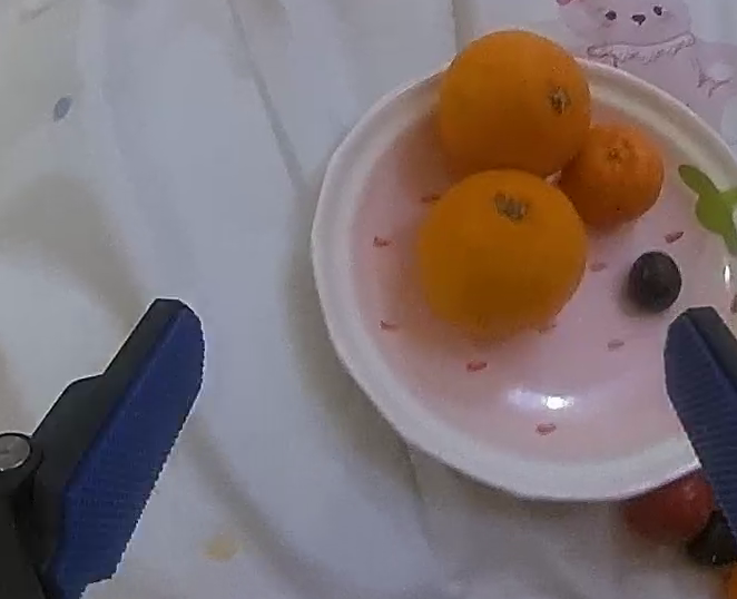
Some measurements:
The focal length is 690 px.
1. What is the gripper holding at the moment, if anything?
The gripper isn't holding anything; its jaws are open.
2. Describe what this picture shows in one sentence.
An open gripper with blue pads is over a pale cloth, near a pink and white plate holding orange citrus fruits, a small dark round fruit and a green leafy item.
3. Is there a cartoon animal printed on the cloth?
Yes, near the top right.
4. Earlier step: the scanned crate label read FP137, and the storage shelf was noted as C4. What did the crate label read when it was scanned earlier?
The crate label read FP137.
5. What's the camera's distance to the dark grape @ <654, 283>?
Depth: 266 mm.
